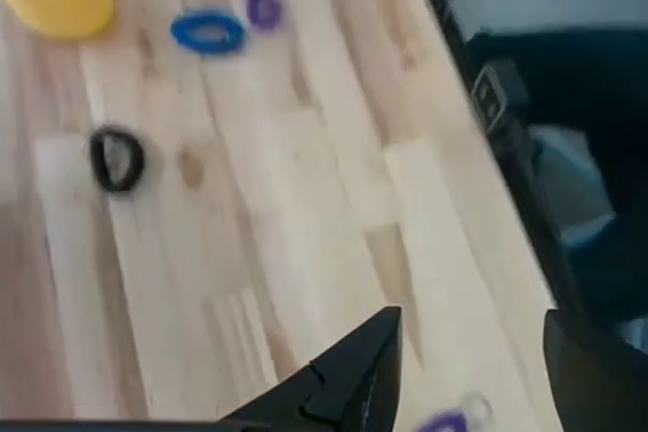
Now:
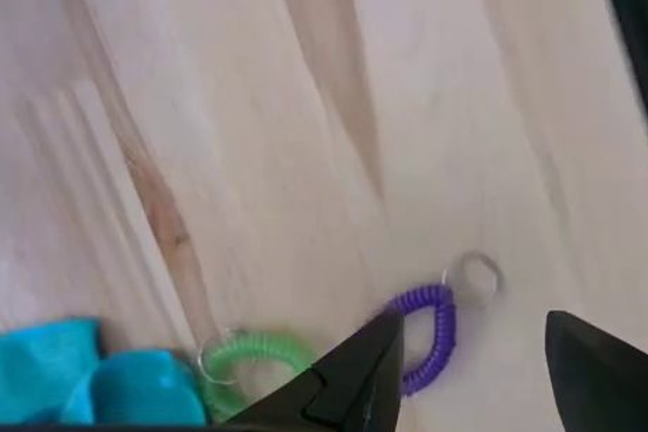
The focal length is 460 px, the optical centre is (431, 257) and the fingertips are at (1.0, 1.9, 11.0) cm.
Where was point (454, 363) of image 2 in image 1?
out of view
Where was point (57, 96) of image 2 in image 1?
[229, 297]
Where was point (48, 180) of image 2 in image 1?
[214, 346]
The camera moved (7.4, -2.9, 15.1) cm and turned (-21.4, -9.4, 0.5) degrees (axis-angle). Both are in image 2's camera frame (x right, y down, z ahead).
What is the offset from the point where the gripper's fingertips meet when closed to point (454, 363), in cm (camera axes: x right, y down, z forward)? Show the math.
In image 1: out of view, so can't triangulate
Estimated depth ~ 21.4 cm
Right of the camera = (x - centre x) * depth / focal length = (454 - 431) * 21.4 / 460 = 1.1 cm
Down from the camera = (y - centre y) * depth / focal length = (363 - 257) * 21.4 / 460 = 4.9 cm
From the fingertips = (right, down, depth) - fingertips = (1.1, 4.9, 21.4) - (1.0, 1.9, 11.0) = (0.1, 3.0, 10.4) cm
Between the fingers? no
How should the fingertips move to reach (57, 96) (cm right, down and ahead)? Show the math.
In image 1: (229, 297)
Lens distortion: small
Corrected for the turn = (229, 297) rotated by (21.4, 9.4, -0.5) degrees = (308, 125)
Disparity in x = 308 - 57 = 251 px
Pixels from centre = 308 - 431 = -123 px
Depth = (focal length * move right - pixels from centre * move ahead) / disparity = (460 * 7.4 - (-123) * 15.1) / 251 = (3404 - (-1857.3)) / 251 = 5261.3 / 251 = 21.0 cm
Right of the camera ~ -17.4 cm
Down from the camera ~ -7.4 cm
From the fingertips = (right, down, depth) - fingertips = (-17.4, -7.4, 21.0) - (1.0, 1.9, 11.0) = (-18.4, -9.3, 10.0) cm
Between the fingers? no
